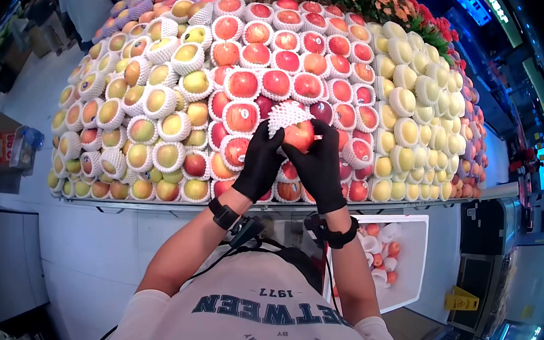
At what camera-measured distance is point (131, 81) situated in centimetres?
42.1

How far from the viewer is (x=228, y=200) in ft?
1.125

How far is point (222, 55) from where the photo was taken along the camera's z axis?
47.6cm

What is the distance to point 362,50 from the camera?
0.563m

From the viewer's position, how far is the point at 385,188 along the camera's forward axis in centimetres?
64.7

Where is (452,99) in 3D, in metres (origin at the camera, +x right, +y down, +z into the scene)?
(0.681, -0.291, 0.518)

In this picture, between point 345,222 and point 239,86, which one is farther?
point 239,86

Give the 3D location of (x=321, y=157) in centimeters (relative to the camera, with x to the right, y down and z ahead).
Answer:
(8.2, -2.2, 34.1)

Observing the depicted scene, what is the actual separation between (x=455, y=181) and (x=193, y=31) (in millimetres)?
1245

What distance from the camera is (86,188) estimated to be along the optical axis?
501 mm

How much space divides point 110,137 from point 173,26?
1.179ft

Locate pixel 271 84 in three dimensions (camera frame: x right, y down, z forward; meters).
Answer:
(-0.001, -0.216, 0.489)

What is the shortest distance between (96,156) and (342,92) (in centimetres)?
77.1

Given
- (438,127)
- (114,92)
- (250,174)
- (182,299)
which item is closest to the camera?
(182,299)

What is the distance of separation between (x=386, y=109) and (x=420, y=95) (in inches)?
5.48

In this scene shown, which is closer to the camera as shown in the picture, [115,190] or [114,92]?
[114,92]

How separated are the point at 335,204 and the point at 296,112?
17.9 centimetres

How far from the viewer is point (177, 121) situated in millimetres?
458

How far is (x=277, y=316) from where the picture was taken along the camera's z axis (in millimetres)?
241

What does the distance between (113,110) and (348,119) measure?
2.158ft

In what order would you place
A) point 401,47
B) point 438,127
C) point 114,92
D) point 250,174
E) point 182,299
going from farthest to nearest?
1. point 438,127
2. point 401,47
3. point 114,92
4. point 250,174
5. point 182,299

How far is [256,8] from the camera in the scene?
1.564 feet

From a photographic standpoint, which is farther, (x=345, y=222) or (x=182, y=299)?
(x=345, y=222)
